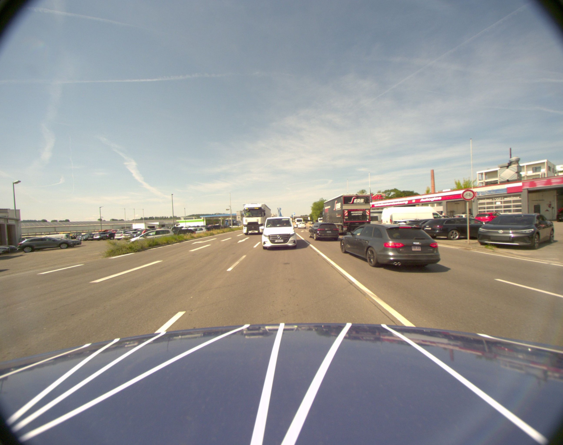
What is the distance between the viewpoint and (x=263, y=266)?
24.6 ft

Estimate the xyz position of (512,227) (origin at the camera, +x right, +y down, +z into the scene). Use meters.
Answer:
(11.25, 0.14, 9.66)

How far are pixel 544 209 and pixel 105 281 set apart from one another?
4510 cm

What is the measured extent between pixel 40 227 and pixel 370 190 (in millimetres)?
100637

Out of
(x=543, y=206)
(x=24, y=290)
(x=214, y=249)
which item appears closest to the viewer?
(x=24, y=290)

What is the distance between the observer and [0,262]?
1470 cm

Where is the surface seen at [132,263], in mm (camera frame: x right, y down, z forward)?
(-7031, 1799, 9245)

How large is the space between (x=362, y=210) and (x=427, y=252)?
507 inches

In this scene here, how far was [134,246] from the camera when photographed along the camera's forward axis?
487 inches

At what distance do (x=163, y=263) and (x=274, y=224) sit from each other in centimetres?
646

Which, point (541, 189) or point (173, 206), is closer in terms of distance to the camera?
point (541, 189)

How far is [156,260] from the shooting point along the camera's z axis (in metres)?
9.61

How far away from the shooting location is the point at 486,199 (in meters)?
31.5

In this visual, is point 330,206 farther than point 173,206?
No

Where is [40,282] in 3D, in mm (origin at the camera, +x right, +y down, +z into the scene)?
(-7985, 1892, 6534)

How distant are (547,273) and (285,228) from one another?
10113 mm

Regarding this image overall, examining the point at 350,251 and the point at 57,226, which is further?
the point at 57,226

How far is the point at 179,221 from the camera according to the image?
76.7 meters

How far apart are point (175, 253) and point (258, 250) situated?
4.87m

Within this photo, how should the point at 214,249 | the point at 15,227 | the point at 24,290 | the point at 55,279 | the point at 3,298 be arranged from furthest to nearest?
the point at 15,227 → the point at 214,249 → the point at 55,279 → the point at 24,290 → the point at 3,298

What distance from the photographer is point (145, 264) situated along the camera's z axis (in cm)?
885

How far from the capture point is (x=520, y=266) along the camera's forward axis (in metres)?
6.98

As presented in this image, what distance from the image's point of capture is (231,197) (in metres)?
41.5
